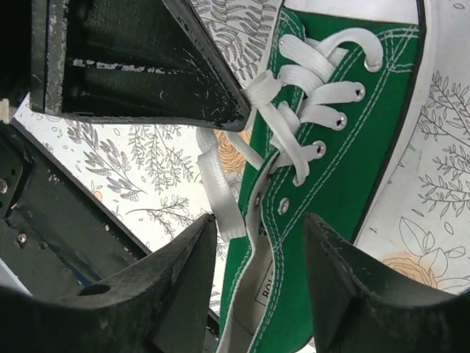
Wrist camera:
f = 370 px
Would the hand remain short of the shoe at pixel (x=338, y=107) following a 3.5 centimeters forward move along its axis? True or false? true
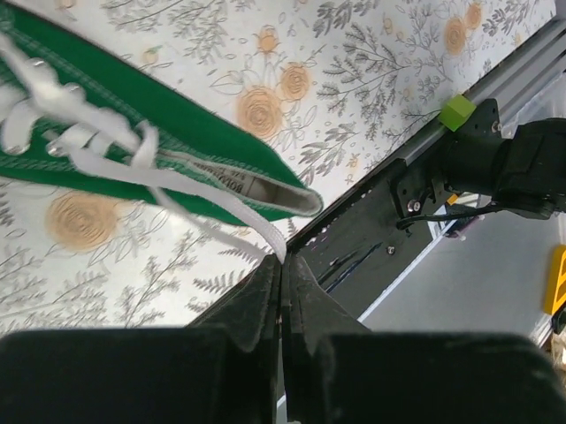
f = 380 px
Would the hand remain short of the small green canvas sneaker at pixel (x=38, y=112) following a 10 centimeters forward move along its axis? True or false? false
